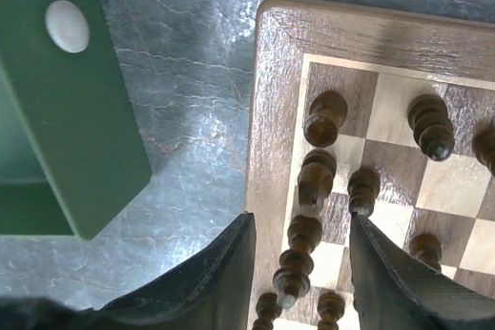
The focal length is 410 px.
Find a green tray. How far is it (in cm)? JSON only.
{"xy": [27, 164], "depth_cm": 25.4}
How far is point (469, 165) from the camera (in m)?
0.187
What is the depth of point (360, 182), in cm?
18.9
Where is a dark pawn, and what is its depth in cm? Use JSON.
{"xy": [428, 115], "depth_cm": 15.7}
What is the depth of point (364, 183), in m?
0.187
